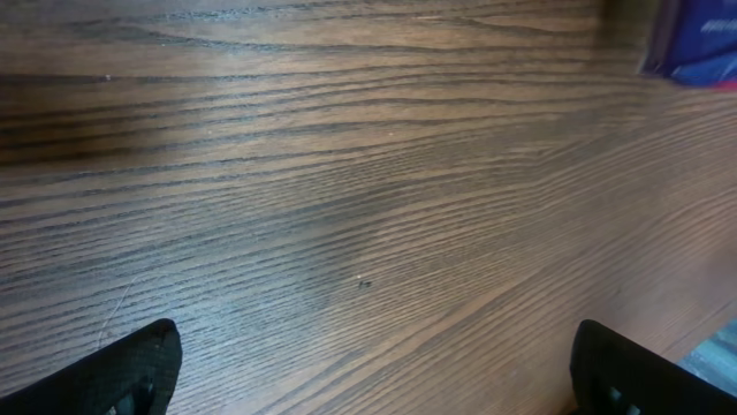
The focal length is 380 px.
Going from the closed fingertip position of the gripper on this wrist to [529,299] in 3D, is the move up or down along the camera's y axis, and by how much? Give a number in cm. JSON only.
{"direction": "down", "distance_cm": 3.3}

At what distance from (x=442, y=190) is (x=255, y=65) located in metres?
0.111

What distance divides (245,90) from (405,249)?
11.1 centimetres

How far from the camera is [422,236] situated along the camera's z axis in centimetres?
20.2

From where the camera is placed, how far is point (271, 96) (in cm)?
14.1

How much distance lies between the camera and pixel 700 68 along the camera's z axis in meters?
0.175

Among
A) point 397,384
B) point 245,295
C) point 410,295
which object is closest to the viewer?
point 245,295

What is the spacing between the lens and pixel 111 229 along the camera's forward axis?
0.425 ft

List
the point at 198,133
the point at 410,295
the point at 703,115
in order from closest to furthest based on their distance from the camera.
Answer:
1. the point at 198,133
2. the point at 410,295
3. the point at 703,115

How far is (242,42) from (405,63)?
69 mm

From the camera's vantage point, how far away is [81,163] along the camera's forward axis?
11.9 cm

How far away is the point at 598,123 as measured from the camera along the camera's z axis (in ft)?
0.807

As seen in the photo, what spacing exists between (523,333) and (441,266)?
122mm

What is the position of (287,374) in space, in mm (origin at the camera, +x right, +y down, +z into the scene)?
(-42, 84, 189)

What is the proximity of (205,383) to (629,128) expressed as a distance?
0.310 metres

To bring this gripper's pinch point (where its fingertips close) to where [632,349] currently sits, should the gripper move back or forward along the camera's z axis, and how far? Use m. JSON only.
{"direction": "back", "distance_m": 0.021}

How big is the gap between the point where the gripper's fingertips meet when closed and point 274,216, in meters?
0.079

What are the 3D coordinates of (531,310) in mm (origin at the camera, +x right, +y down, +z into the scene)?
(122, 77, 282)

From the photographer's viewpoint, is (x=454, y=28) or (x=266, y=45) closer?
(x=266, y=45)

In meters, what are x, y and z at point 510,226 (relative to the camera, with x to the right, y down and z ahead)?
(0.089, 0.011, 0.236)

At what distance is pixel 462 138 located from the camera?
19.3 centimetres

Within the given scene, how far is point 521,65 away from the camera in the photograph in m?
0.196

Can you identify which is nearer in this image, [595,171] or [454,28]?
[454,28]

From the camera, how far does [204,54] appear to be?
0.413 ft

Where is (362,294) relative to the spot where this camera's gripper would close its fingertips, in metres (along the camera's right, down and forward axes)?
(-0.003, 0.011, 0.100)

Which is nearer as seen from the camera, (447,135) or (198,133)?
(198,133)

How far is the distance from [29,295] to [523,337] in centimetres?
29.4
